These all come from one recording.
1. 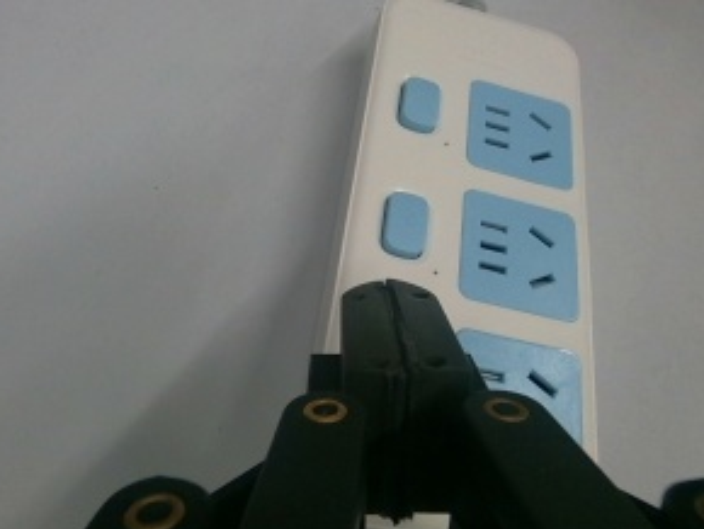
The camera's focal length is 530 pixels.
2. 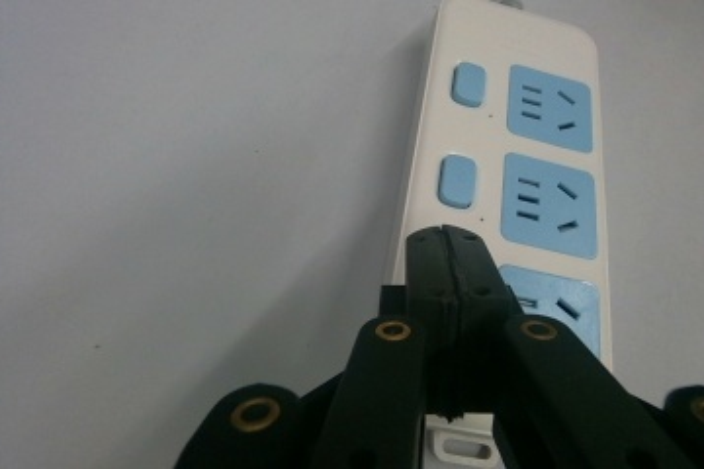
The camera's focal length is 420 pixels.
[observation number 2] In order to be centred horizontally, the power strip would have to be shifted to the left.
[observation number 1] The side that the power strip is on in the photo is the right.
